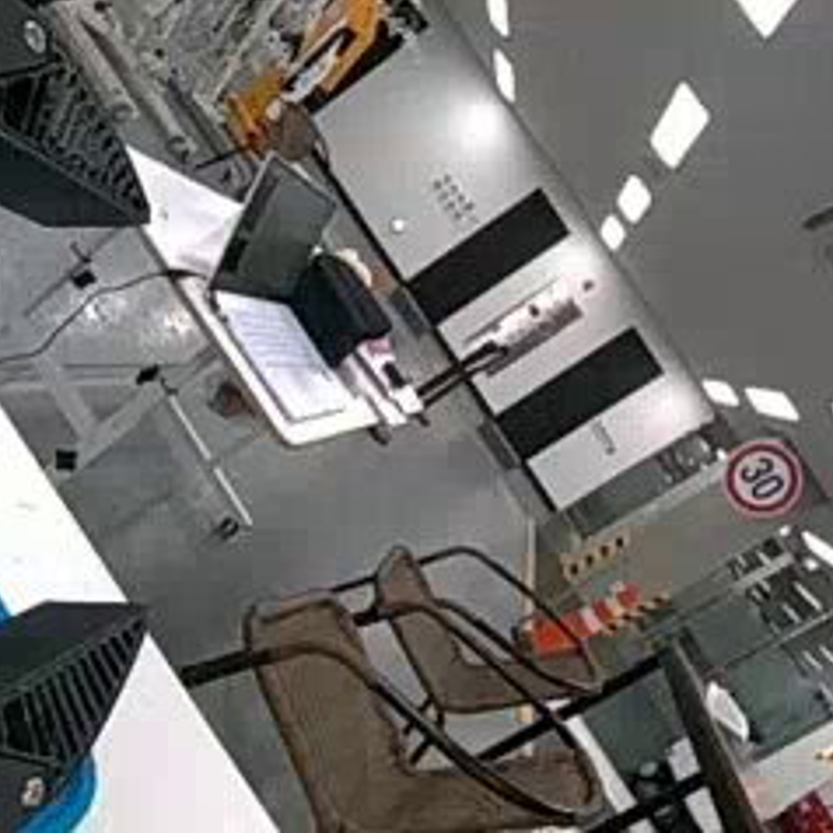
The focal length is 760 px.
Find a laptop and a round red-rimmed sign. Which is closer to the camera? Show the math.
Laptop: at (288, 208), depth ≈ 129.0 cm
Round red-rimmed sign: at (764, 467), depth ≈ 459.8 cm
Compare the depths: 129.0 < 459.8
Closer: laptop
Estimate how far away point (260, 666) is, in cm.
117.6
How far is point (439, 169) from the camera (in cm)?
871.5
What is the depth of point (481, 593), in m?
4.818
